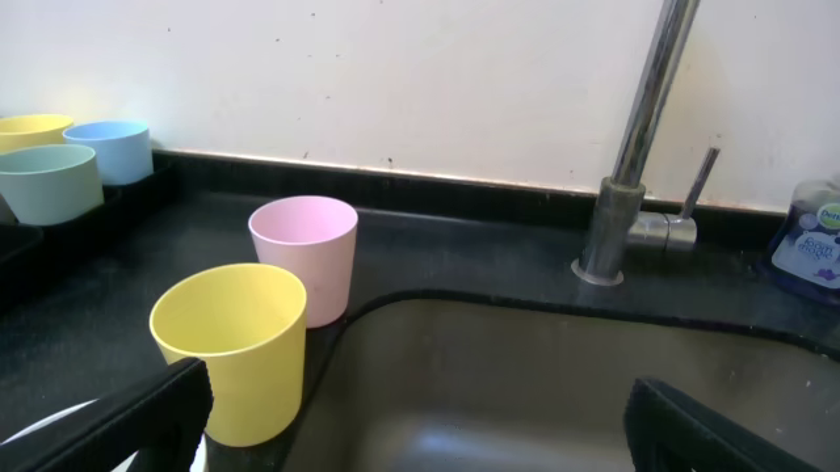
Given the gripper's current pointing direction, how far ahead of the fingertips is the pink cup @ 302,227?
0.237 metres ahead.
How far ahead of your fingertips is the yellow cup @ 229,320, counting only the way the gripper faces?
Approximately 0.139 metres.
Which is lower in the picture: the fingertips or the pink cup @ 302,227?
The fingertips are lower in the picture.
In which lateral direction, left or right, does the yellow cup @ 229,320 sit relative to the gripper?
Looks like left.
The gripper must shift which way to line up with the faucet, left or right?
Right, I think.
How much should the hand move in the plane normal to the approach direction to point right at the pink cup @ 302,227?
The gripper should go 0.097 metres left and 0.078 metres down.
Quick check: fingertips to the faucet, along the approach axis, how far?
0.275 metres in the pointing direction.
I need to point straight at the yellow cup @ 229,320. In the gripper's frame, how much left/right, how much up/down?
Shift 0.120 metres left and 0.094 metres down.
